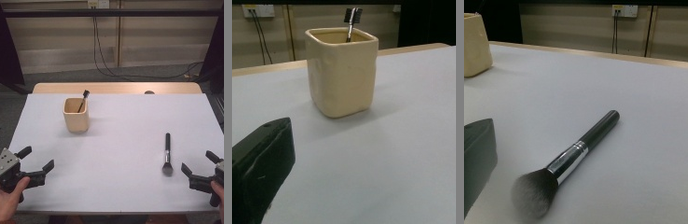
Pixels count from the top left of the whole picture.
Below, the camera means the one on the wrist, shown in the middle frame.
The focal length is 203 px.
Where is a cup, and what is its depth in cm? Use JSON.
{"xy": [342, 71], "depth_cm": 25.2}
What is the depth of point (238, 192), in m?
0.06
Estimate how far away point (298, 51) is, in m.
1.50
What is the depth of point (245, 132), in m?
0.26
